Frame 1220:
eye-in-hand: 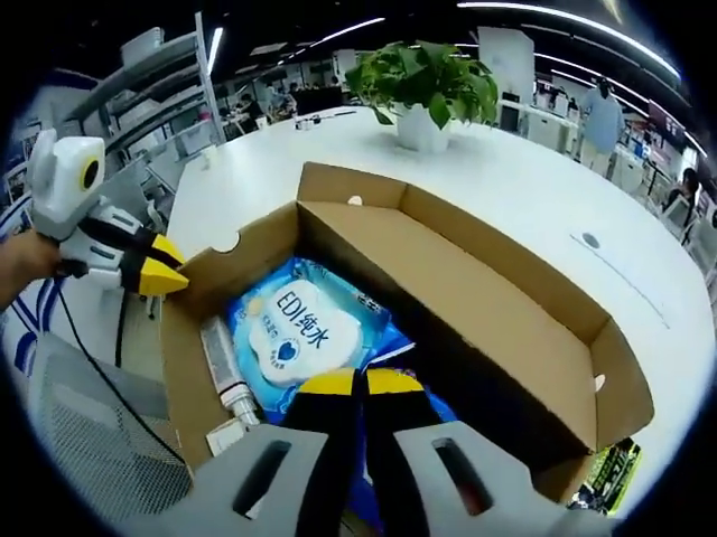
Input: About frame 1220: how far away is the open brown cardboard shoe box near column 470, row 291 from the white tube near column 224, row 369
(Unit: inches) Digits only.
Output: 7.9
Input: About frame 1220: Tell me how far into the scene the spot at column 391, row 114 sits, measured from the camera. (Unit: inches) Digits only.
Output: 22.5
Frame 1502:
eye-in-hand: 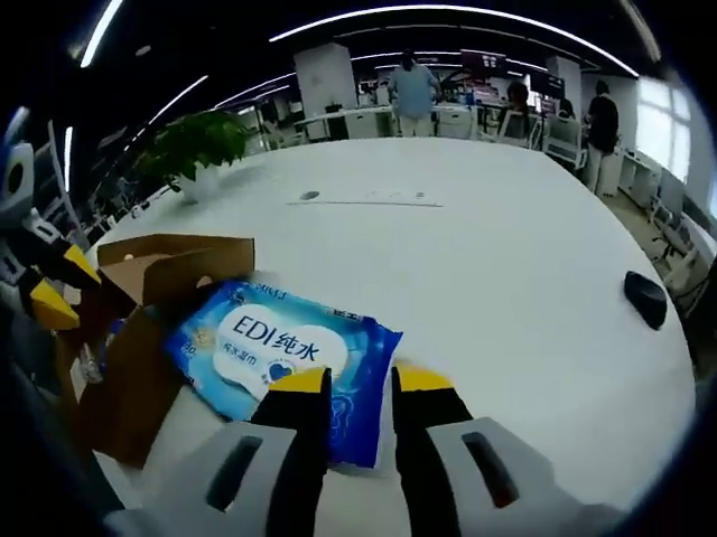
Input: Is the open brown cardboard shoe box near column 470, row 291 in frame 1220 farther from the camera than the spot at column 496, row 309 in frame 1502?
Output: No
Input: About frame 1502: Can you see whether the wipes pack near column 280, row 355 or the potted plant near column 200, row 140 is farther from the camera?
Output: potted plant
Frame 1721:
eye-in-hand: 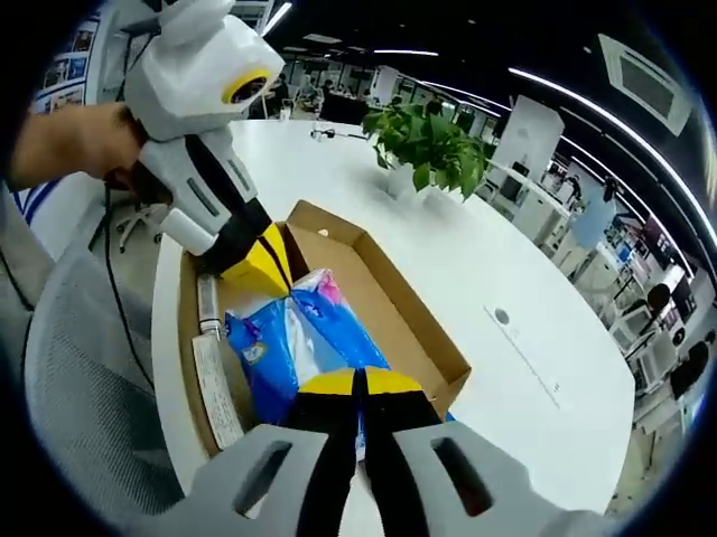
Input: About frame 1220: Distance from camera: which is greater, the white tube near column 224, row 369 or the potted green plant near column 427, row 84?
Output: potted green plant
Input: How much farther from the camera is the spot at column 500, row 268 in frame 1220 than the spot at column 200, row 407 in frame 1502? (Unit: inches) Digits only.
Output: 2.8
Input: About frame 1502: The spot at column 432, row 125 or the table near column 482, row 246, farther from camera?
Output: spot at column 432, row 125
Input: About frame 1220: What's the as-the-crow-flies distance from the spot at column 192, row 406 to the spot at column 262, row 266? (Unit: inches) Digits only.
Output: 5.8
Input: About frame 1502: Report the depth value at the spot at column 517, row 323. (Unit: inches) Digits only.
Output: 7.0
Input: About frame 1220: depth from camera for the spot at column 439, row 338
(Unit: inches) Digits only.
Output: 4.6
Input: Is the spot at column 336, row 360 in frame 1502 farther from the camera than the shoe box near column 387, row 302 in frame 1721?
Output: No
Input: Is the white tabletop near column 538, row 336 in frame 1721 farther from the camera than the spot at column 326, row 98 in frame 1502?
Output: No
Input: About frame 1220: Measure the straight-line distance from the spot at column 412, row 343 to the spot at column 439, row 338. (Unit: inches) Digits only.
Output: 0.7
